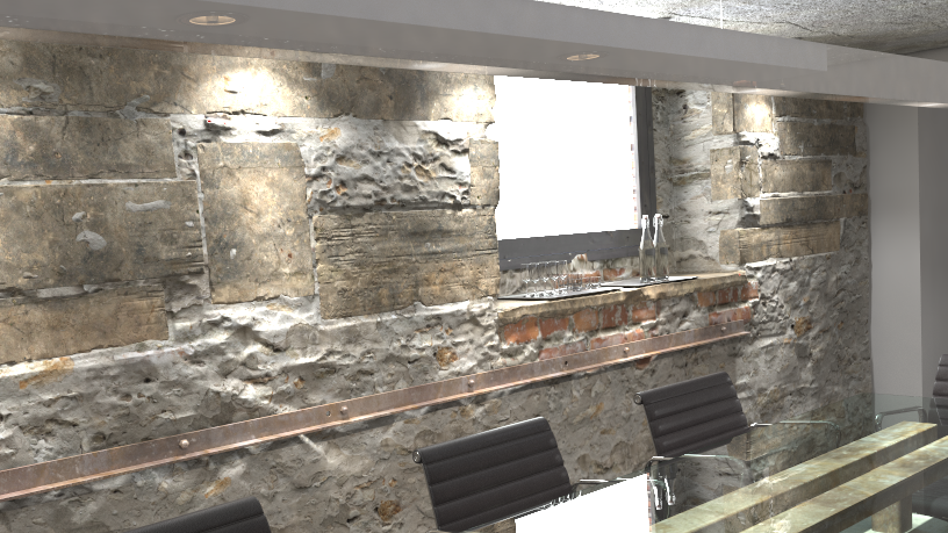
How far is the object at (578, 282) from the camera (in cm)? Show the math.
Edges: (556, 282), (601, 280)
Actual span ≈ 18.9 cm
Span in pixels = √((601 - 556)² + (282 - 280)²) = 45 px
Focal length ≈ 1030 px
Distance = focal length · actual span / span in pixels = 1030 · 18.9 / 45 = 432.6 cm
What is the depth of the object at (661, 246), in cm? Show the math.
Edges: (659, 213), (662, 280)
Actual span ≈ 30.3 cm
Span in pixels = √((662 - 659)² + (280 - 213)²) = 67 px
Distance = focal length · actual span / span in pixels = 1030 · 30.3 / 67 = 465.8 cm
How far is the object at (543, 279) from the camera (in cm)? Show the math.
Edges: (520, 285), (571, 286)
Actual span ≈ 20.4 cm
Span in pixels = √((571 - 520)² + (286 - 285)²) = 51 px
Distance = focal length · actual span / span in pixels = 1030 · 20.4 / 51 = 412.0 cm
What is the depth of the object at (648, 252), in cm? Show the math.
Edges: (645, 214), (648, 281)
Actual span ≈ 29.4 cm
Span in pixels = √((648 - 645)² + (281 - 214)²) = 67 px
Distance = focal length · actual span / span in pixels = 1030 · 29.4 / 67 = 452.0 cm
